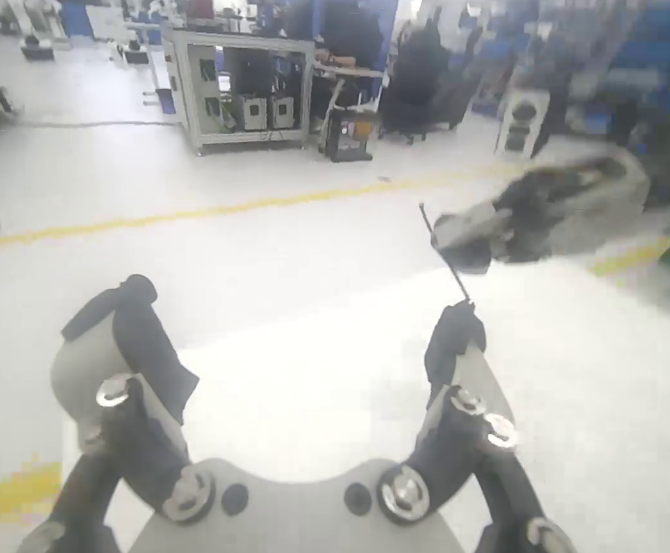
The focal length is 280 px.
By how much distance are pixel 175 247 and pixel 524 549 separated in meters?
1.918

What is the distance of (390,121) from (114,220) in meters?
3.289

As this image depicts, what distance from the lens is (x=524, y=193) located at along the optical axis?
8.37 inches

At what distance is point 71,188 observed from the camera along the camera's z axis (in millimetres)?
2010

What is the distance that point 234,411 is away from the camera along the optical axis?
0.346m

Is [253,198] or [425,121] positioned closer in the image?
[253,198]

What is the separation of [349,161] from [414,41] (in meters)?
1.683

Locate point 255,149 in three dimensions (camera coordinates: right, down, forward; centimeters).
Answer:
(-87.2, -135.1, 309.7)

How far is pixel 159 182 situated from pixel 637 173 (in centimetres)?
275.2

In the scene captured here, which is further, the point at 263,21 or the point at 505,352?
the point at 263,21

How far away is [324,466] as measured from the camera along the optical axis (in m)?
0.316

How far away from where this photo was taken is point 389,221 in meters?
2.233

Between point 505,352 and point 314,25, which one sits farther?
point 314,25

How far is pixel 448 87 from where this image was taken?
4232 millimetres

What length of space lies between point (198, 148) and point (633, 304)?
10.469 ft

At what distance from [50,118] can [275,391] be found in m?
4.568

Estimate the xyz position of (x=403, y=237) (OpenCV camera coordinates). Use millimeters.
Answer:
(458, -261, 2079)

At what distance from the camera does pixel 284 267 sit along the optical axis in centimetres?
166.6

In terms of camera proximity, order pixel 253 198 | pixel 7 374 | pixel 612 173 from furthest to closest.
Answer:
pixel 253 198 > pixel 7 374 > pixel 612 173

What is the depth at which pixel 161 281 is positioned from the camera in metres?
1.436

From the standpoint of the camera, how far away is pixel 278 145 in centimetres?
325.0

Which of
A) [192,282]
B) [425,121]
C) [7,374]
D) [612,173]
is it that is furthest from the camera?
[425,121]

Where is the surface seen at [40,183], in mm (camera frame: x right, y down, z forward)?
(-2278, -715, 2015)
